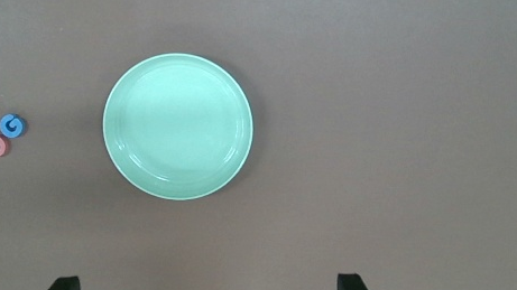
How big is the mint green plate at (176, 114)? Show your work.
Physical size: about 19.7 cm
Edge pixels: (103, 127), (251, 127)
Apparent size = 251 - 103 = 148 px
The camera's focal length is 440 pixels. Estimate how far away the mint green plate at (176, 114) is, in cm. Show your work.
Depth = focal length * physical size / apparent size = 440 * 19.7 / 148 = 58.6 cm
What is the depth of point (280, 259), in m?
0.633
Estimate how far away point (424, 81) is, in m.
0.585
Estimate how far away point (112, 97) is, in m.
0.569
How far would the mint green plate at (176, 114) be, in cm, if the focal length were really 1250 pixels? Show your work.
Depth = focal length * physical size / apparent size = 1250 * 19.7 / 148 = 166.4 cm
